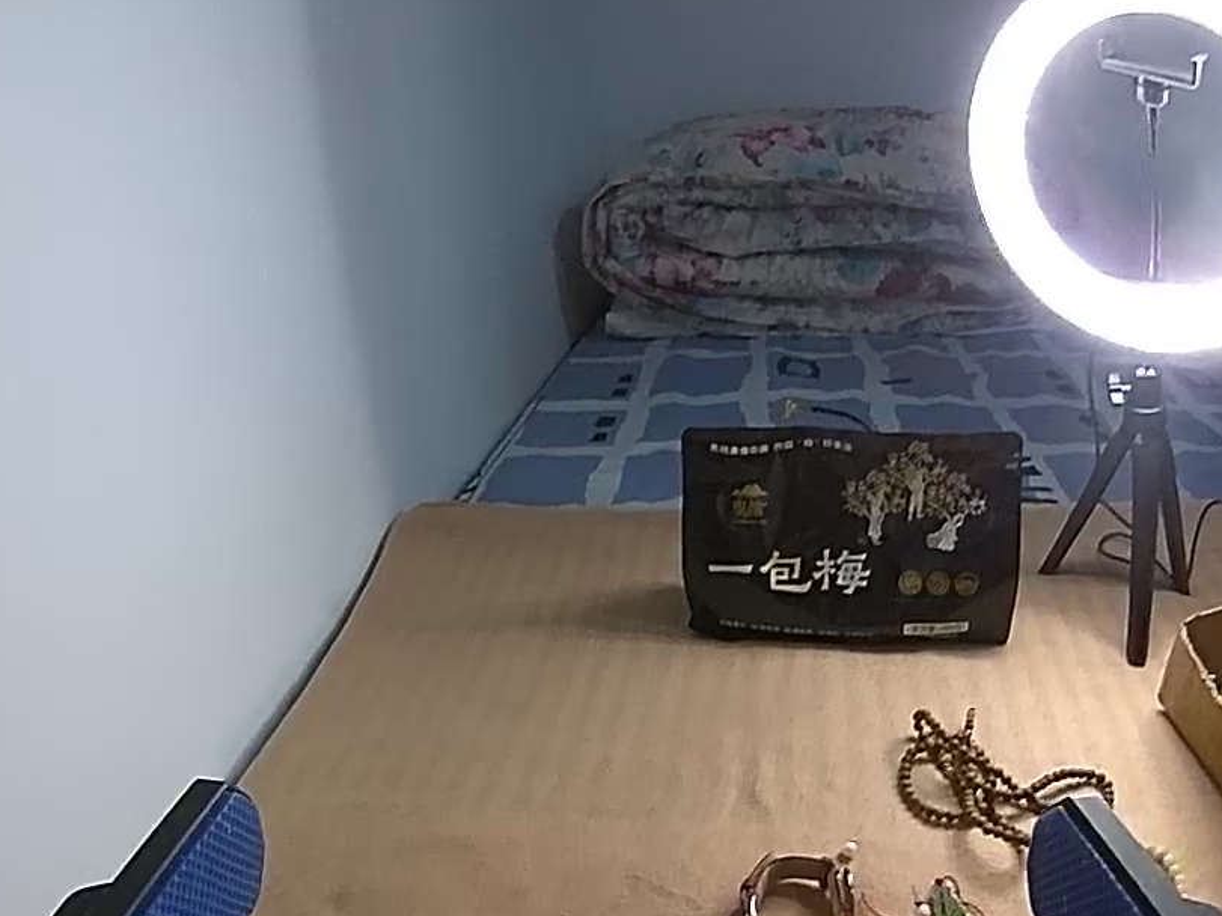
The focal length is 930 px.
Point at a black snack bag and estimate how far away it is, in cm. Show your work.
Pixel: (812, 537)
Opposite edges: (682, 530), (1018, 538)
Span in the image = sqrt((1018 - 682)^2 + (538 - 530)^2) = 336 px
True span ≈ 23.5 cm
Depth = focal length * true span / span in the image = 930 * 23.5 / 336 = 65.0 cm
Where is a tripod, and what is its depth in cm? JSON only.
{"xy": [1139, 434], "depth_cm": 58.7}
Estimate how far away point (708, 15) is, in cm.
155.3
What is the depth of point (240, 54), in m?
0.54
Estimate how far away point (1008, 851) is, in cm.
45.6
